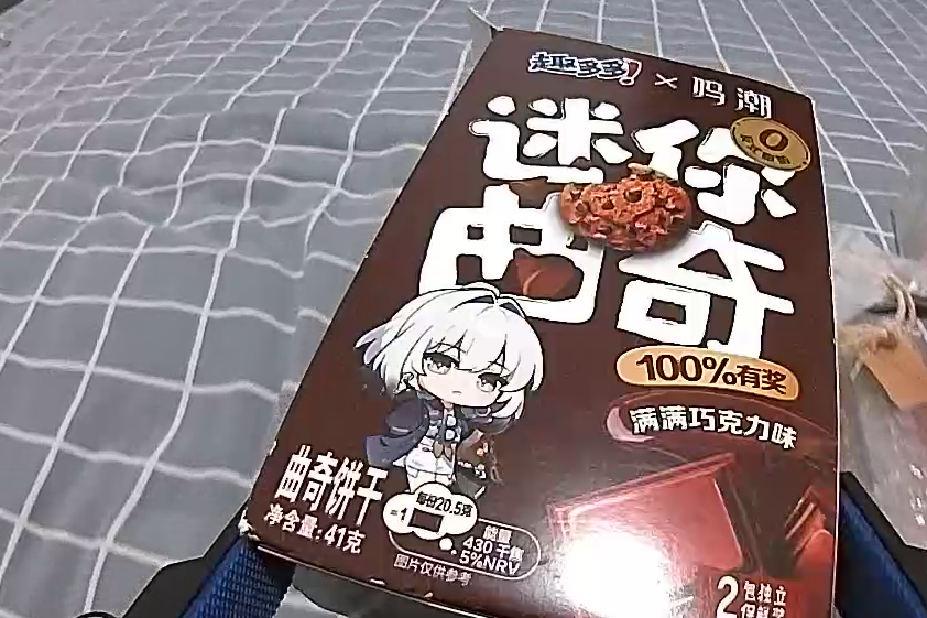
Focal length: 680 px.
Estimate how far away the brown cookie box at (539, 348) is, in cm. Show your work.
Actual size ≈ 8.8 cm
Edges: (341, 303), (837, 418)
Size in the image = √((837 - 341)² + (418 - 303)²) = 509 px
Distance from the camera = focal length · actual size / size in the image = 680 · 8.8 / 509 = 11.8 cm
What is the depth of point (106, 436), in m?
0.219
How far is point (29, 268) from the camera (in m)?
0.268
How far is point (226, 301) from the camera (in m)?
0.266
